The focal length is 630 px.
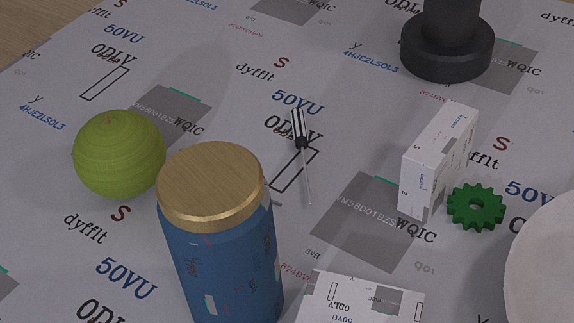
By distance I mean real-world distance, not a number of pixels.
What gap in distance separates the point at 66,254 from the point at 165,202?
0.207 metres

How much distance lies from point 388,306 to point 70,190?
31.3cm

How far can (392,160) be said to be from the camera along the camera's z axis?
581mm

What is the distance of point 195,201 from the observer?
1.205 ft

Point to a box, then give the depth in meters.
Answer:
(436, 160), 0.486 meters

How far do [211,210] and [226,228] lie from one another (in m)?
0.015

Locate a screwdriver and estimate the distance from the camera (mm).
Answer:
(301,141), 589 mm

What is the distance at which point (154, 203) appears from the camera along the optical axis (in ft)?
1.852

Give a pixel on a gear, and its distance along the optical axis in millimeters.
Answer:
[473,216], 520 millimeters

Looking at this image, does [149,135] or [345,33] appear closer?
[149,135]

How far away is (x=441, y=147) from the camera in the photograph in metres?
0.495

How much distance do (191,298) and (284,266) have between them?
0.328 feet

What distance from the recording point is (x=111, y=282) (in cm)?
50.9

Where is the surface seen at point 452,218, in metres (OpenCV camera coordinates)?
(0.138, 0.048, 0.525)

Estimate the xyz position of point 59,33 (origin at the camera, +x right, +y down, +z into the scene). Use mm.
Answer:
(-275, -156, 765)

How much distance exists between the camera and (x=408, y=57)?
2.144 ft

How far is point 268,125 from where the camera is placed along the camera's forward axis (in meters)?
0.625

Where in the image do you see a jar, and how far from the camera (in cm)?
[221, 233], 37.0 cm

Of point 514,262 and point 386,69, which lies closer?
point 514,262

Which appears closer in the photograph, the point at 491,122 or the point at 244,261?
the point at 244,261

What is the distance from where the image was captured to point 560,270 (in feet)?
1.587
